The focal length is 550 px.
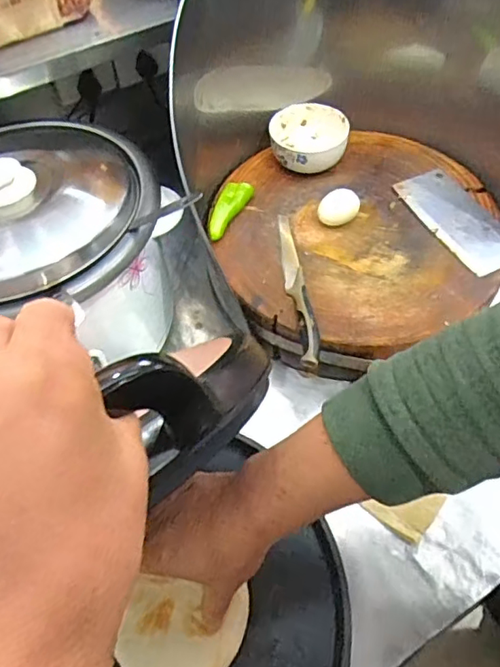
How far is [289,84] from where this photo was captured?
83.0 cm

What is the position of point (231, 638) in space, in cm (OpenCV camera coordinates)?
(-1.5, 24.2, 47.3)

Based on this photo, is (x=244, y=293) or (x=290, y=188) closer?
(x=244, y=293)

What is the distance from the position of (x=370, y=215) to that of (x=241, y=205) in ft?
0.550

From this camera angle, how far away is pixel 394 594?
0.544 m

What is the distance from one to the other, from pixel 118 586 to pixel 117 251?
1.194 ft

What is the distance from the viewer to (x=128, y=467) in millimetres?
198

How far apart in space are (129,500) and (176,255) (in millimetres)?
617

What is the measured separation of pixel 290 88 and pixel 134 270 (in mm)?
488

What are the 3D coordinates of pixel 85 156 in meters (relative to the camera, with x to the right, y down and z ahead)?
(-0.183, -0.199, 0.586)

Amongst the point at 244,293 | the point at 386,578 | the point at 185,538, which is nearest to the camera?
the point at 185,538

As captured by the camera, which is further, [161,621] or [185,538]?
[161,621]

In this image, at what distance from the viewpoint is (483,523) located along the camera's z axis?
1.833 feet

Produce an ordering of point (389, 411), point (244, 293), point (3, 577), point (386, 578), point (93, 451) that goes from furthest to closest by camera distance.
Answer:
point (244, 293)
point (386, 578)
point (389, 411)
point (93, 451)
point (3, 577)

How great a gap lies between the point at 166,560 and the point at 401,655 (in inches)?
9.56

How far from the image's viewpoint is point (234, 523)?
0.413 meters

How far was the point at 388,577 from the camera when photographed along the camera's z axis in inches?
21.71

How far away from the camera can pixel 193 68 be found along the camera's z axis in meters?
0.744

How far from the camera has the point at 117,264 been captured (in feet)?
1.609

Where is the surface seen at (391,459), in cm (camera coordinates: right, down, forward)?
(9.2, 8.0, 37.0)

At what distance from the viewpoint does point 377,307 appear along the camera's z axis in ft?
2.002

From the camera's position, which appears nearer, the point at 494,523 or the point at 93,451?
the point at 93,451

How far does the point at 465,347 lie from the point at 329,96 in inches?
23.01
